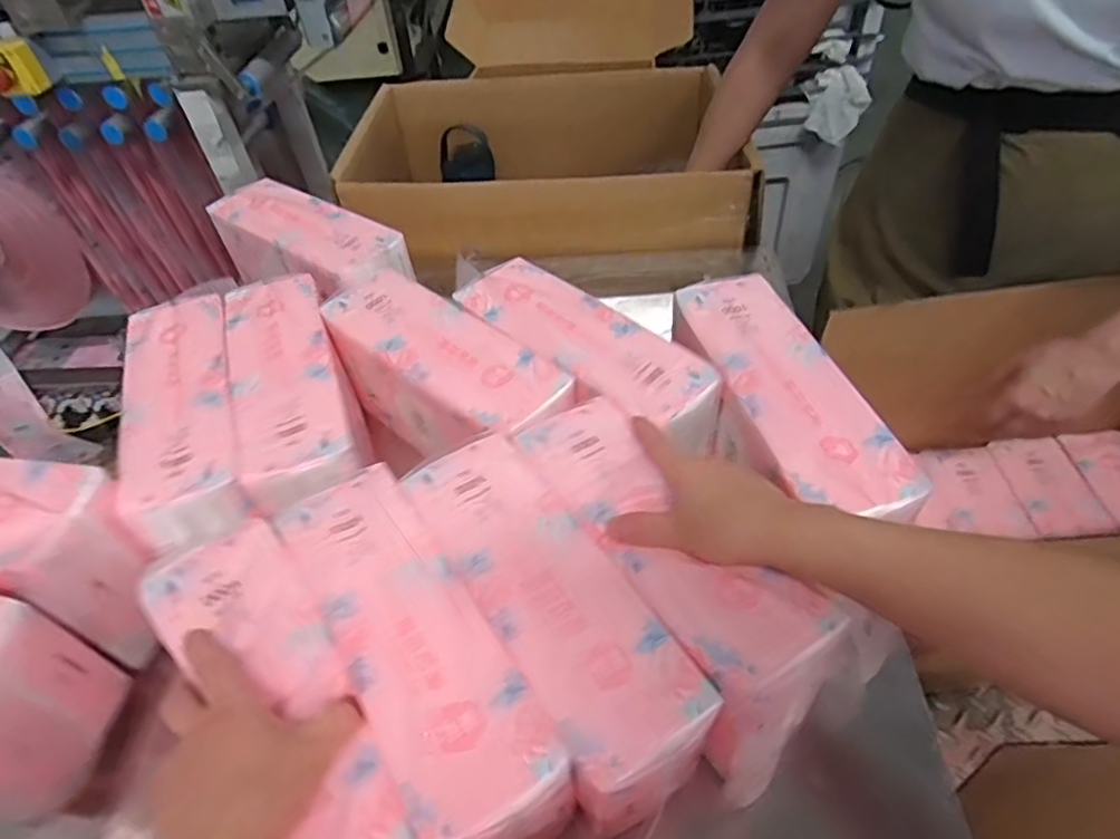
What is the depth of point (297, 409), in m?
0.568
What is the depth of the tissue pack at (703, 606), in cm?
45.4
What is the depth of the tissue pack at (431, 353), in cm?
61.3
